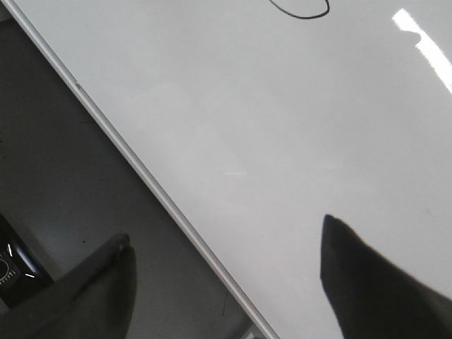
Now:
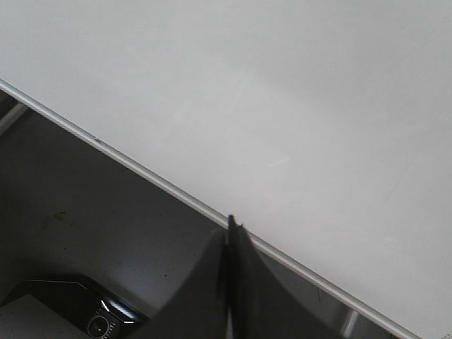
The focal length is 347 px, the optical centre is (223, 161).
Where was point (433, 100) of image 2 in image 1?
[400, 171]
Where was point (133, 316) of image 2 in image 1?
[35, 271]
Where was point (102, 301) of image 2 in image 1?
[8, 246]
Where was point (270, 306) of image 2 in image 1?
on the gripper
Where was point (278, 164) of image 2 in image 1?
[246, 176]
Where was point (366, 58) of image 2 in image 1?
[360, 113]
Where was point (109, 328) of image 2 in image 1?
[8, 274]
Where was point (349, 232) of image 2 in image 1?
[284, 258]
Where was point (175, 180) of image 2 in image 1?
[141, 154]
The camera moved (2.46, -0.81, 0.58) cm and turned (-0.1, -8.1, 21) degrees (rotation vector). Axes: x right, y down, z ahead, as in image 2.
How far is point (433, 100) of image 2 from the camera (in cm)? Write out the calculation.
Same point in image 1: (400, 171)
Lens distortion: small
With the camera's turn undone = (400, 171) rotated by (0.1, 8.1, -21) degrees = (457, 92)
Disparity in x = 457 − 433 = 24 px
Pixels from centre = 457 − 223 = 234 px
Depth = (focal length × move right − pixels from centre × move ahead) ÷ disparity = (347 × 2.46 − 234 × 0.58) ÷ 24 = (853.62 − 135.72) ÷ 24 = 717.9 ÷ 24 = 29.9 cm
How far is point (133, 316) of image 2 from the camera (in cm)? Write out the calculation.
Same point in image 1: (35, 271)
Lens distortion: small
With the camera's turn undone = (35, 271) rotated by (0.1, 8.1, -21) degrees = (141, 313)
Disparity in x = 141 − 133 = 8 px, too small to triangulate
Depth ≈ 97.5 cm
